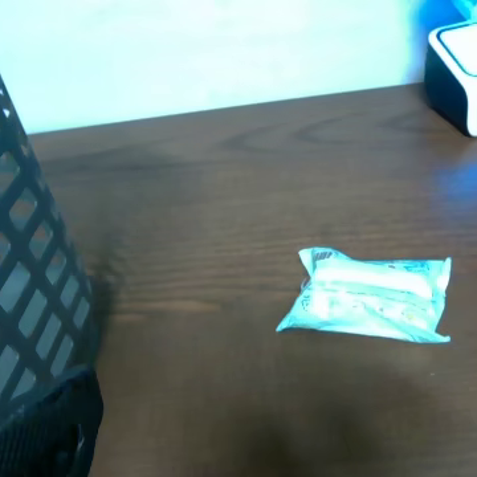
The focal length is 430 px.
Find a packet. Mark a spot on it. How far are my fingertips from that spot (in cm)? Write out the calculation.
Where the fingertips would meet: pixel (300, 391), depth ~ 9.5 cm
Packet: pixel (374, 298), depth ~ 31.9 cm
Forward = object depth - fingertip depth = 31.9 - 9.5 = 22.4 cm
Right of the fingertips ~ 5.3 cm
Down from the fingertips ~ 1.1 cm
Distance = sqrt(forward**2 + right**2 + down**2) = sqrt(22.4**2 + 5.3**2 + 1.1**2) = 23.0 cm
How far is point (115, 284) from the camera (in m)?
0.38
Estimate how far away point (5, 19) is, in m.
0.49
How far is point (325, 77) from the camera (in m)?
0.58
